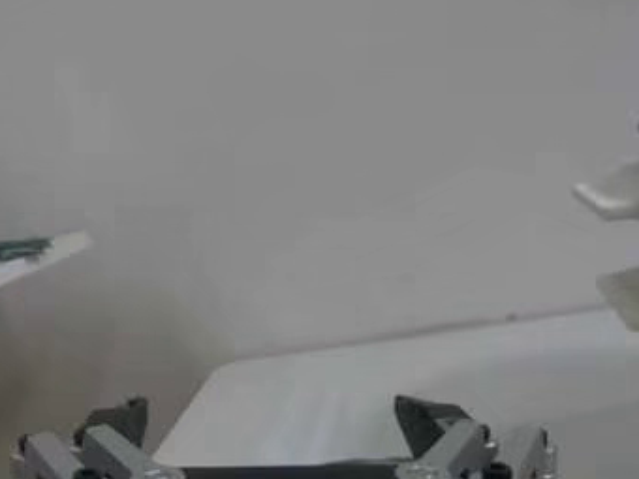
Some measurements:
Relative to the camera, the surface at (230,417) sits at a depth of 61 centimeters.
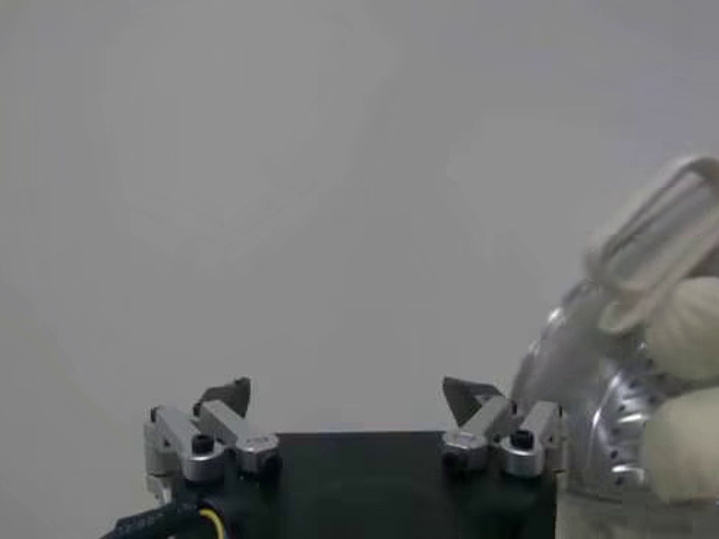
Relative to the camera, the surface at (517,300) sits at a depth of 63 centimeters.
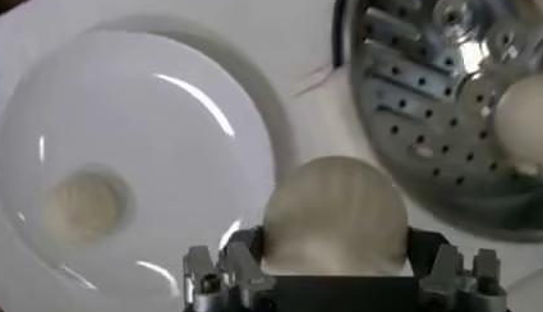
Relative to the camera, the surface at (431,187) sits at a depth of 36 centimeters.
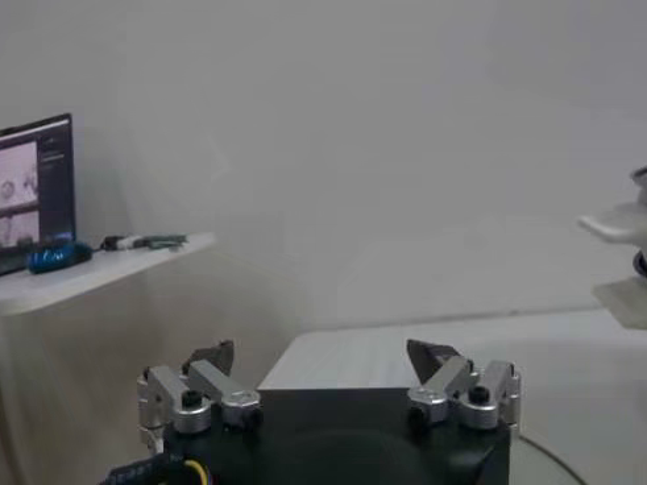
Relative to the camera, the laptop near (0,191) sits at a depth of 72 centimeters.
